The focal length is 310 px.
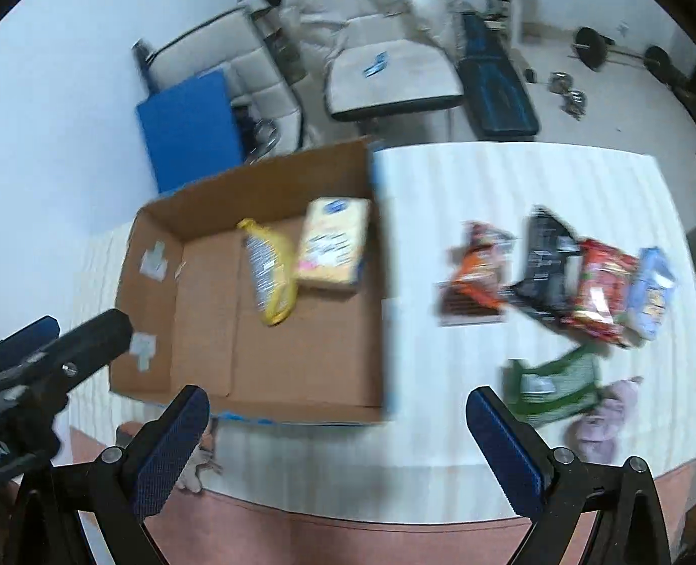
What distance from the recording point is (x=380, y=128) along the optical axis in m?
1.250

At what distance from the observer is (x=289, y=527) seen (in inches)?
11.03

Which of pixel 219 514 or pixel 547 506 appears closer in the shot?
pixel 547 506

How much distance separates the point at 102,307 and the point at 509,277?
0.673 metres

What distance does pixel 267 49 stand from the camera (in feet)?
2.165

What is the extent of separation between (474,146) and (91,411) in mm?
795

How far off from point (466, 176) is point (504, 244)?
0.355ft

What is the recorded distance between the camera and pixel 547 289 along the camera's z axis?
269 mm

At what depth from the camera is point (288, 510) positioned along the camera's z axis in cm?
28.7

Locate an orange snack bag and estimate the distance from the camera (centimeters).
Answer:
(480, 270), 27.0 centimeters

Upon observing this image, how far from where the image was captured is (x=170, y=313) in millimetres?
389

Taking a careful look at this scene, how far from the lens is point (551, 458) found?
61mm

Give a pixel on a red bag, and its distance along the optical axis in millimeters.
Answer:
(601,295), 244 millimeters

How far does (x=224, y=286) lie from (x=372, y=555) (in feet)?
1.251

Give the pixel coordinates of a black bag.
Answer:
[545,265]

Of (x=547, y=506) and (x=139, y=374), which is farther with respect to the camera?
(x=139, y=374)

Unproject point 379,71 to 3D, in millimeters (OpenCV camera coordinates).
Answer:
(106, -679, 827)

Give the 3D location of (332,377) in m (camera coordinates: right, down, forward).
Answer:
(-0.016, 0.098, 0.312)

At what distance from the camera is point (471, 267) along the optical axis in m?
0.276

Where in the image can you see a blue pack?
[651, 295]

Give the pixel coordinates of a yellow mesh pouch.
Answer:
(268, 275)

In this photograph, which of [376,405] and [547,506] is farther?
[376,405]

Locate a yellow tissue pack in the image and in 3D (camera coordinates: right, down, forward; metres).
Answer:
(334, 247), at (-0.013, -0.034, 0.301)
